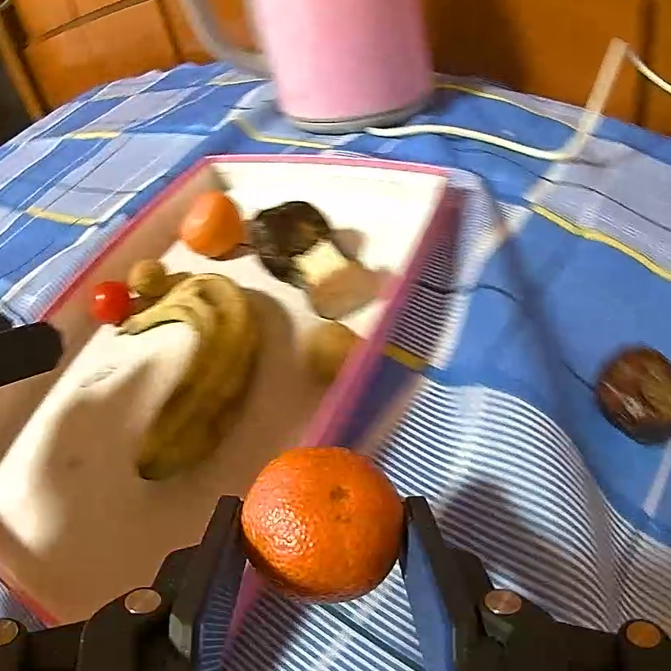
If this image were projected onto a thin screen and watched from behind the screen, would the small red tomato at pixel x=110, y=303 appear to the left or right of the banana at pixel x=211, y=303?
right

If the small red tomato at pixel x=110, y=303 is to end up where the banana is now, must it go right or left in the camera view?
right

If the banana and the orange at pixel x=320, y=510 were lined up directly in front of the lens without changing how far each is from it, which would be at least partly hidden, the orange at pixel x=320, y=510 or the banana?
the banana

